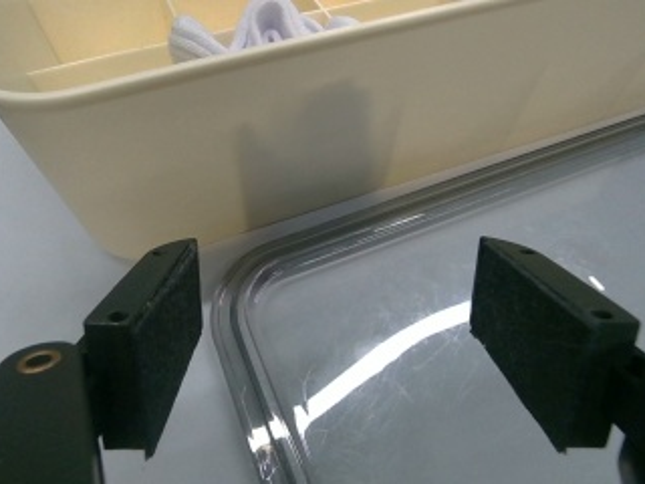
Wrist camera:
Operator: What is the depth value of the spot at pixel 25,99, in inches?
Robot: 3.7 inches
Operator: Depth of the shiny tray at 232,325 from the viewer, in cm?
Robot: 14.5 centimetres
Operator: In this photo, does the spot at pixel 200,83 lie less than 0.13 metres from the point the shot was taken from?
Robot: yes
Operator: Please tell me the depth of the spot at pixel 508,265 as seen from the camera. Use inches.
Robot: 3.5 inches
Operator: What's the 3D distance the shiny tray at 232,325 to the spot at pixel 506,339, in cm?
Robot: 8.7 centimetres
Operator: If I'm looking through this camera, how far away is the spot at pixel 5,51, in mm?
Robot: 128 millimetres
